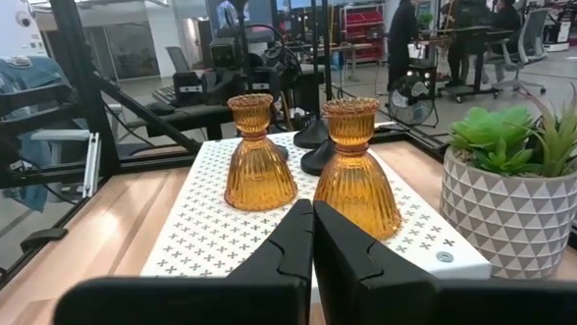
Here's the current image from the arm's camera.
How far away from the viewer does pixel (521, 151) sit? Pixel (521, 151) sits about 33.4 cm away.
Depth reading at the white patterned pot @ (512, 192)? Maybe 32.3 cm.
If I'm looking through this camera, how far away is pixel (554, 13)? Somewhere near 466.2 cm.
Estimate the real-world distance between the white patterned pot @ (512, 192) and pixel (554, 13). Estimated: 608.4 cm.
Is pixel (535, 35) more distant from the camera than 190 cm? Yes
